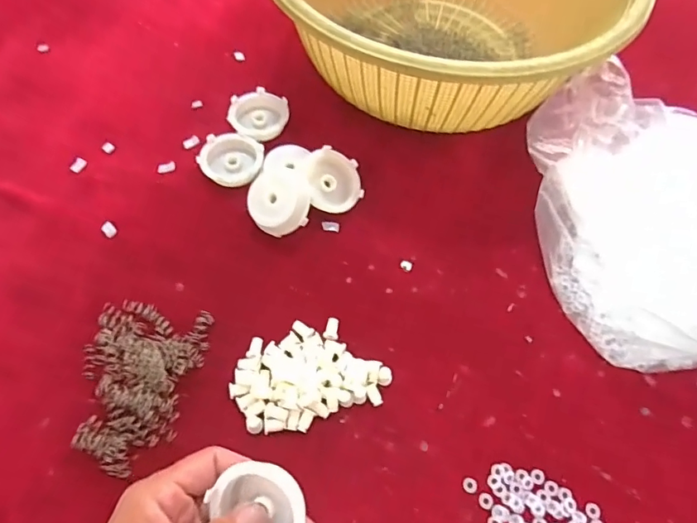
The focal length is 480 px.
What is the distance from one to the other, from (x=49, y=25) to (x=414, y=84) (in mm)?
444

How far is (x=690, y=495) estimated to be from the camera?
337mm

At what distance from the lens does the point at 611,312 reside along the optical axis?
0.388m

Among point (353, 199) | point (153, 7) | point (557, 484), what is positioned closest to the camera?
point (557, 484)

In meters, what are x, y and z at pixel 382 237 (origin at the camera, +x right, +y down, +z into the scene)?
(0.031, -0.022, 0.433)

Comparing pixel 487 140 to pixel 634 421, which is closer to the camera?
pixel 634 421

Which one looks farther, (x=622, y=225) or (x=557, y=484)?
(x=622, y=225)

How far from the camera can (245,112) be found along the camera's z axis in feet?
1.582

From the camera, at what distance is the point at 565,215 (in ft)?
1.314

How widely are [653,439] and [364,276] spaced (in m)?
0.251

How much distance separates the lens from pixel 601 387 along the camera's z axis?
0.373m

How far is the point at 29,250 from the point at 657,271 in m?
0.516

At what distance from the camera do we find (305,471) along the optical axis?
0.334 metres

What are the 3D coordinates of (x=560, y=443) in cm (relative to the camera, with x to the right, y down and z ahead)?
(15.6, 13.4, 35.3)

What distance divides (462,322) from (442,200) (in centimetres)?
12.2

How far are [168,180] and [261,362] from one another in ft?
0.680

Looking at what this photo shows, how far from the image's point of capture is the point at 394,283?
411 mm

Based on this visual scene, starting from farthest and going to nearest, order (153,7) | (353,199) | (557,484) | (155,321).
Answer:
(153,7) > (353,199) > (155,321) > (557,484)

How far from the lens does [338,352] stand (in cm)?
37.1

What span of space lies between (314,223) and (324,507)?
23.1 centimetres

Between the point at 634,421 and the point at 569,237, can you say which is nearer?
the point at 634,421

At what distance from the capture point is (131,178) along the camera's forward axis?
0.455 meters

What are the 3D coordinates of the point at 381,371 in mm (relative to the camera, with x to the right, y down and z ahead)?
(25, 84, 366)
